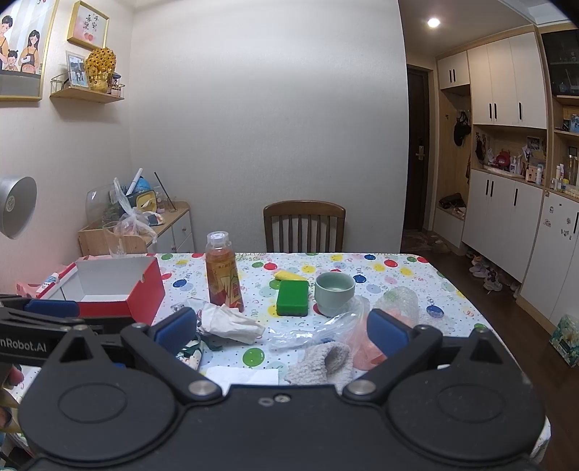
camera-to-wooden chair seen at (304, 226) distance (meters): 1.56
spatial distance the wooden chair seen at (304, 226) to the surface at (322, 91) (meters): 0.79
the surface at (101, 274) camera depth (meters): 0.63
spatial distance the surface at (197, 220) to the surface at (101, 274) (meters): 0.94
camera depth of the surface at (425, 104) (meters): 2.66
camera range to the surface at (273, 65) (meters): 1.24
nearest pick (the surface at (288, 292), the surface at (322, 91)): surface at (288, 292)
